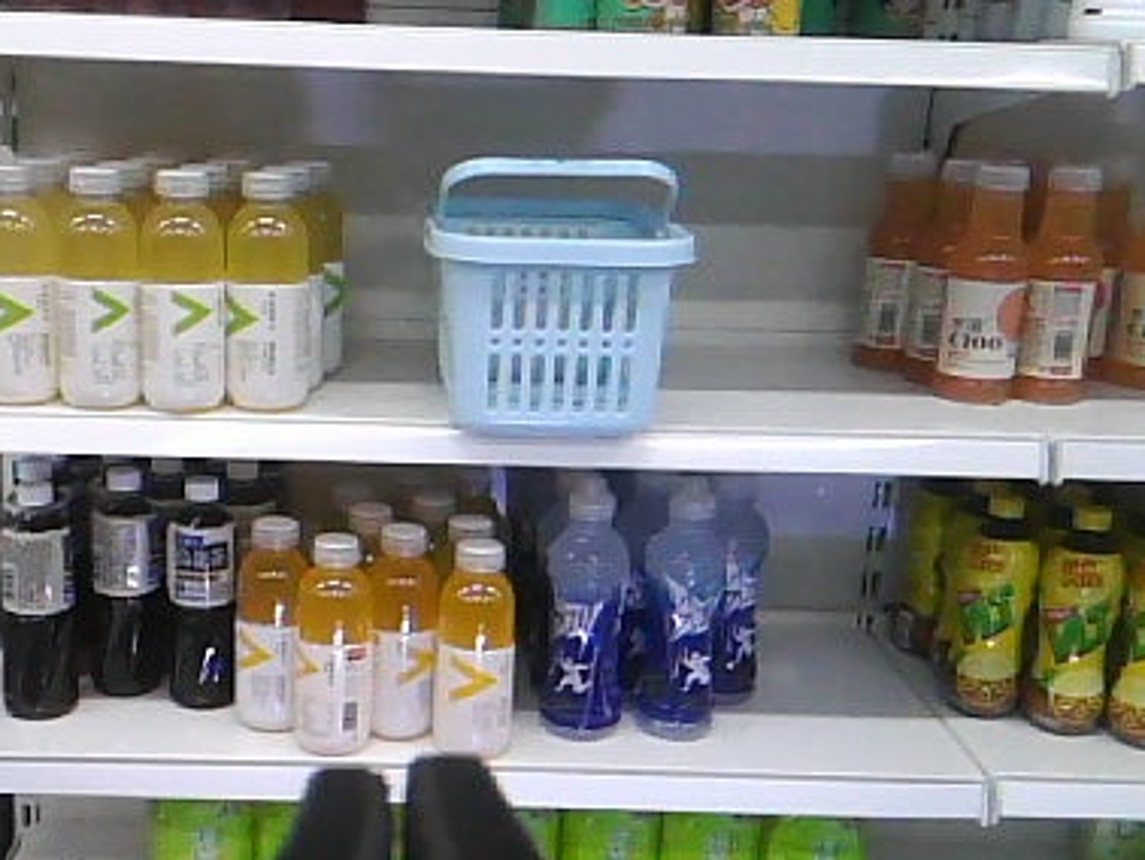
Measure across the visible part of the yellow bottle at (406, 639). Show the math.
True span: about 18.7 cm
Edge pixels: (404, 522), (408, 737)
Apparent span = sqrt((408 - 404)^2 + (737 - 522)^2) = 215 px
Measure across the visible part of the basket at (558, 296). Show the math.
True span: about 16.7 cm
Edge pixels: (440, 296), (667, 296)
Apparent span = 667 - 440 = 227 px
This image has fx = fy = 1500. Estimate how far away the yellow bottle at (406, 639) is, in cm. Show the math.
Distance from the camera = focal length * true span / apparent span = 1500 * 18.7 / 215 = 130.5 cm
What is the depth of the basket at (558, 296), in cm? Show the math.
Distance from the camera = focal length * true span / apparent span = 1500 * 16.7 / 227 = 110.4 cm
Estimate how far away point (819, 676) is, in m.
1.456
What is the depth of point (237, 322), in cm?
116.3
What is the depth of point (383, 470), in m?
1.384
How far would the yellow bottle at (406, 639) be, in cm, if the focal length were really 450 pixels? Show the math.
Distance from the camera = focal length * true span / apparent span = 450 * 18.7 / 215 = 39.1 cm
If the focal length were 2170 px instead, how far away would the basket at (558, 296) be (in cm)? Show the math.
Distance from the camera = focal length * true span / apparent span = 2170 * 16.7 / 227 = 159.6 cm
